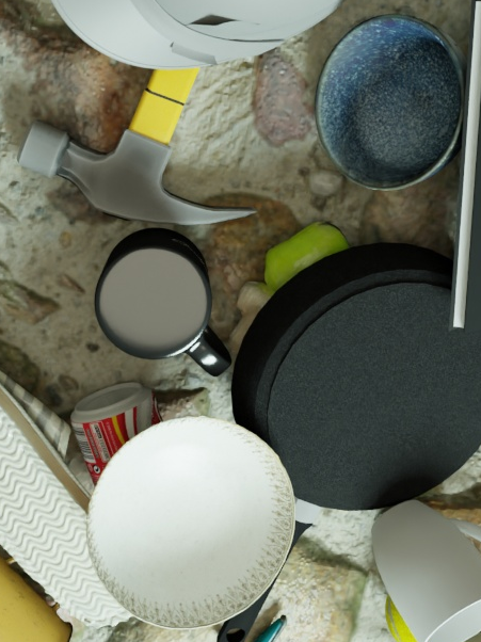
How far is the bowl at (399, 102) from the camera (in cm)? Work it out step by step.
Opposite edges: (389, 14), (389, 190)
Actual size ~ 11.9 cm
Size in pixels = 190 - 14 = 176 px
Focal length ~ 980 px
Depth = focal length * actual size / size in pixels = 980 * 11.9 / 176 = 66.3 cm
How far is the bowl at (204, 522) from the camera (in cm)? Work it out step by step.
Opposite edges: (188, 416), (188, 630)
Actual size ~ 14.6 cm
Size in pixels = 630 - 416 = 214 px
Depth = focal length * actual size / size in pixels = 980 * 14.6 / 214 = 66.9 cm
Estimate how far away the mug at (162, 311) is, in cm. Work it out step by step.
Opposite edges: (160, 227), (160, 359)
Actual size ~ 9.2 cm
Size in pixels = 359 - 227 = 132 px
Depth = focal length * actual size / size in pixels = 980 * 9.2 / 132 = 68.3 cm
